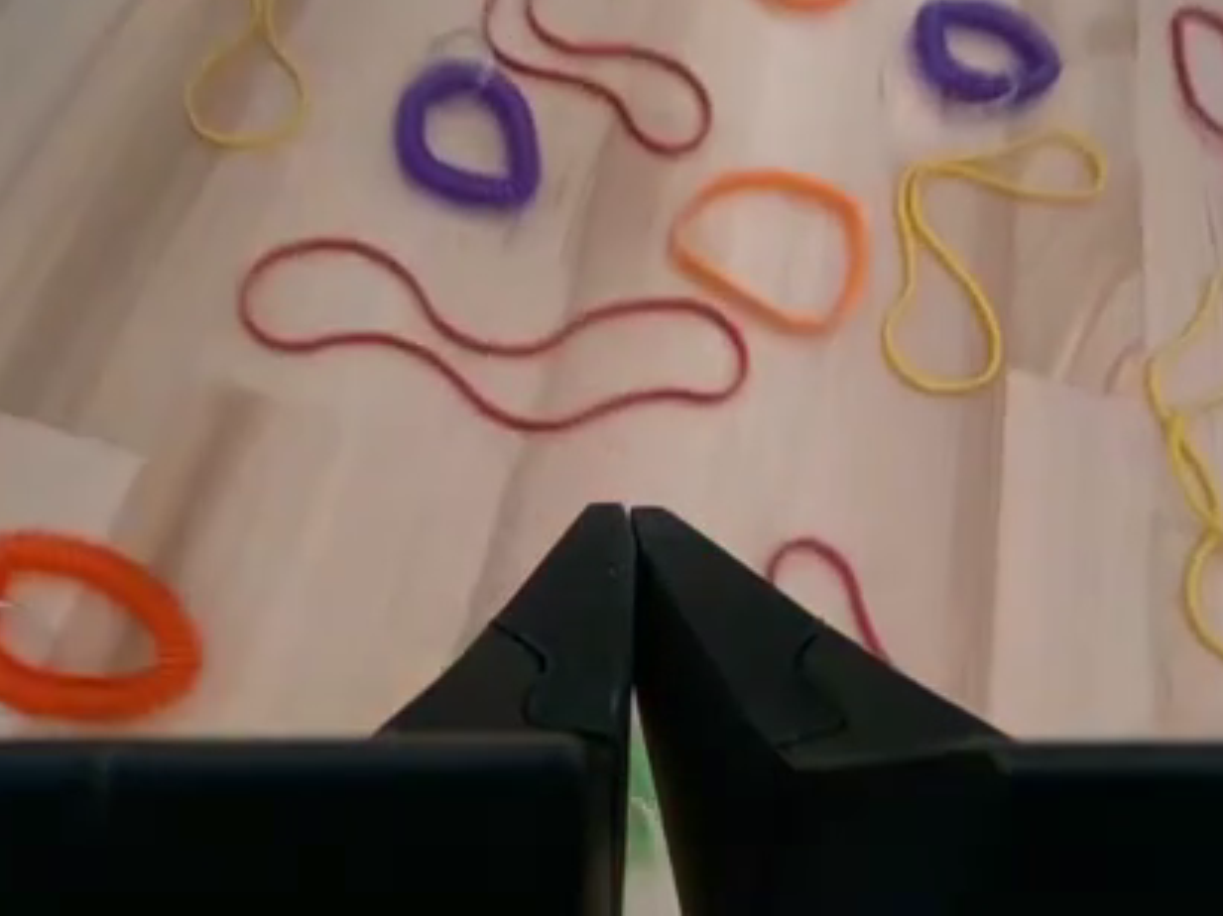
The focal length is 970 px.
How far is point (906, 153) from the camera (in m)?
0.33
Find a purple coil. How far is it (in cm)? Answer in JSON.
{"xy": [453, 81], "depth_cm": 31.0}
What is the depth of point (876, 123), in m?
0.33
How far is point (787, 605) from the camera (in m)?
0.08
